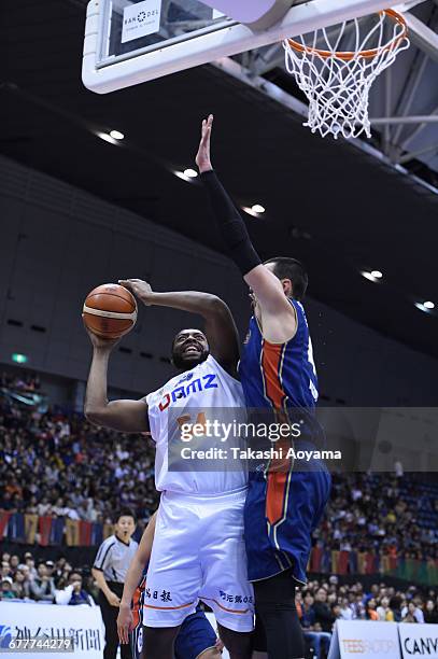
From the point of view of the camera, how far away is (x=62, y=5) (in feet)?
46.6

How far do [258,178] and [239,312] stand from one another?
20.4ft

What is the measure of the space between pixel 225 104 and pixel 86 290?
377 inches

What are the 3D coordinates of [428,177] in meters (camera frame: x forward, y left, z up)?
(19.28, -4.34, 3.15)

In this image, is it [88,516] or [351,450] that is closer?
[88,516]

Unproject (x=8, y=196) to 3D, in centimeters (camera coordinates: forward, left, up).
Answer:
(2330, 527, 332)

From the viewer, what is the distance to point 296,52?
9578 millimetres

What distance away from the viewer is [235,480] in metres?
3.85

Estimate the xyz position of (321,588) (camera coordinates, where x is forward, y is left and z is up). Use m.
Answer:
(15.91, -1.74, -4.41)

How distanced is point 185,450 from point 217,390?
0.95 ft

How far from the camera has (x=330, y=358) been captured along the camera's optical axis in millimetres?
29797

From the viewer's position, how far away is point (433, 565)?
924 inches

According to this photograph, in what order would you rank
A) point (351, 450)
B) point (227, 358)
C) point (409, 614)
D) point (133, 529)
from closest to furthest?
point (227, 358), point (133, 529), point (409, 614), point (351, 450)

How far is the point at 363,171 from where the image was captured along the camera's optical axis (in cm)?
1827

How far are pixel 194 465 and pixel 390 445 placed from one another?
28.0m

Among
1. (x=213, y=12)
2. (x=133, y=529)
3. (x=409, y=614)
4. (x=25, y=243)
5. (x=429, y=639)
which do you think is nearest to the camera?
(x=213, y=12)

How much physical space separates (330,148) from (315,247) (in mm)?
6395

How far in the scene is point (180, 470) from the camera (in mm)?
3920

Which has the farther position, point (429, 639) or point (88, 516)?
point (88, 516)

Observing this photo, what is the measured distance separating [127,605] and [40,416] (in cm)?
1856

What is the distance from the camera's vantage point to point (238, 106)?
16344mm

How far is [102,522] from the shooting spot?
1861 centimetres

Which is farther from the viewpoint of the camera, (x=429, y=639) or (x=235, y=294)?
(x=235, y=294)
